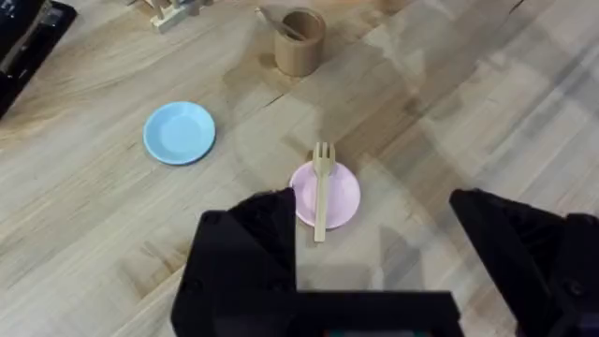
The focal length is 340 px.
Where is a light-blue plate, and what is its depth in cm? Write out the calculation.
Position in the image: (180, 133)
Edge pixels: (142, 133), (215, 133)
Span in the image = 215 − 142 = 73 px
Physical span ≈ 8.0 cm
Distance from the camera = focal length × physical span / span in the image = 340 × 8.0 / 73 = 37.3 cm
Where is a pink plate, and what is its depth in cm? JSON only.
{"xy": [339, 196], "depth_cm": 37.9}
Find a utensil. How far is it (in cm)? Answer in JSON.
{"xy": [319, 190], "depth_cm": 37.6}
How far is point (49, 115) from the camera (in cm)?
39.3
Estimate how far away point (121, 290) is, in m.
0.334
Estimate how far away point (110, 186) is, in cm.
36.9
